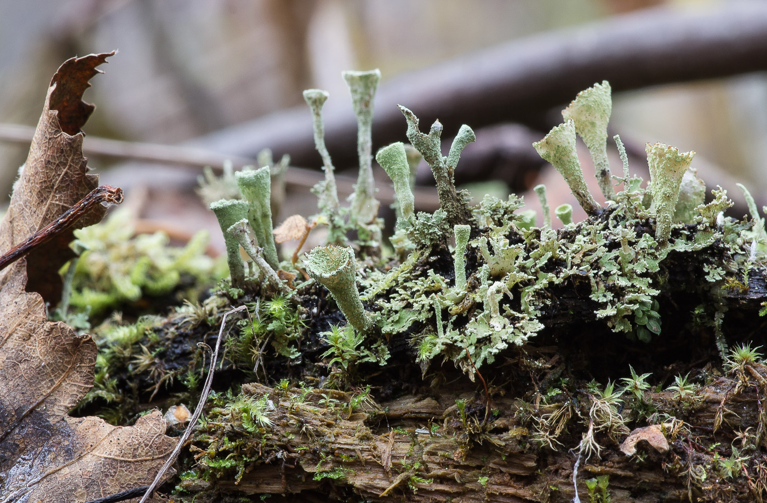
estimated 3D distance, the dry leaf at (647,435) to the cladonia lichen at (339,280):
4.3cm
